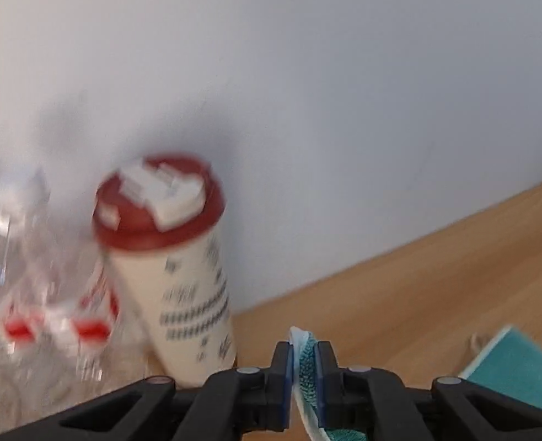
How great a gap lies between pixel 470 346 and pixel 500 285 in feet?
0.323

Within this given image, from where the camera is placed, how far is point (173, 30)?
10.27 inches

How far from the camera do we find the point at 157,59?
266 mm

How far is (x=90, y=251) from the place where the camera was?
0.804ft

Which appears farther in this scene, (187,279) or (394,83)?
(394,83)

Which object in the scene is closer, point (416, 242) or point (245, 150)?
point (245, 150)

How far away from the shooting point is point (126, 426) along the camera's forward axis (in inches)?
2.70

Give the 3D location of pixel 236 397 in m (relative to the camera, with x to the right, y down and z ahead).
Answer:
(-0.008, 0.038, 0.084)

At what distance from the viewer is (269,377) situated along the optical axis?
3.99 inches

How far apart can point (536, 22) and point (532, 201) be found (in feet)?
0.846

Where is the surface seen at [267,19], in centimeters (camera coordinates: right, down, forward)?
(-0.5, -15.1, 28.3)

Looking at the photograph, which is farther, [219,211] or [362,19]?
[362,19]

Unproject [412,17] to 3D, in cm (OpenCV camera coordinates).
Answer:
(12.4, -18.7, 32.8)

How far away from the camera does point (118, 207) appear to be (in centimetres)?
23.0

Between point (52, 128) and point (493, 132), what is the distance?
46.9cm

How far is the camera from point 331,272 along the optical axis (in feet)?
1.437

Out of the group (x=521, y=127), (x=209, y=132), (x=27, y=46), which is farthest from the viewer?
(x=521, y=127)

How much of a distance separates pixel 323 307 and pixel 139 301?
0.648ft

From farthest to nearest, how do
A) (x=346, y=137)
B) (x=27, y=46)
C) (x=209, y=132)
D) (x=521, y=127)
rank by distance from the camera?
(x=521, y=127), (x=346, y=137), (x=209, y=132), (x=27, y=46)

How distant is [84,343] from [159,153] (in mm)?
147

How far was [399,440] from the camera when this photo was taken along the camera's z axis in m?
0.063

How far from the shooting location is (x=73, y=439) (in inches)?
2.41

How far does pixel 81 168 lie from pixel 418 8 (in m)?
0.316
